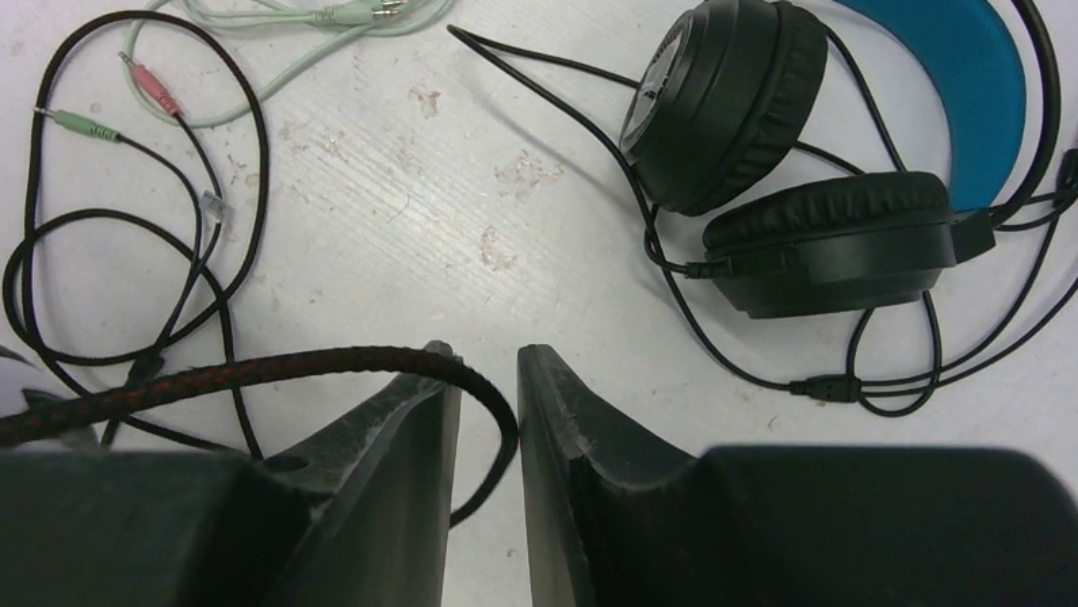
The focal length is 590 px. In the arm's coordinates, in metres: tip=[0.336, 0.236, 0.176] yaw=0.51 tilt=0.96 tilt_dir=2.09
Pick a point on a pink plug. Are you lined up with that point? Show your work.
Pink plug: at (155, 91)
Spot straight below the gripper: (497, 343)
Gap right in the picture ~ -0.188 m
Gap up in the picture ~ 0.139 m
Picture right, in the arm's axes = (cos(yaw), sin(yaw)) = (cos(0.51), sin(0.51)) = (0.873, 0.488)
Picture up, in the arm's axes = (-sin(yaw), cos(yaw)) = (-0.488, 0.873)
Move = gap right * picture right + gap up * picture up = -0.188 * (0.873, 0.488) + 0.139 * (-0.488, 0.873) = (-0.232, 0.030) m
New position = tip + move = (0.336, 0.236) + (-0.232, 0.030) = (0.104, 0.266) m
Length of the move = sqrt((-0.232)**2 + 0.030**2) = 0.234 m
Lined up (within 0.02 m)? 0.234 >= 0.02, so no
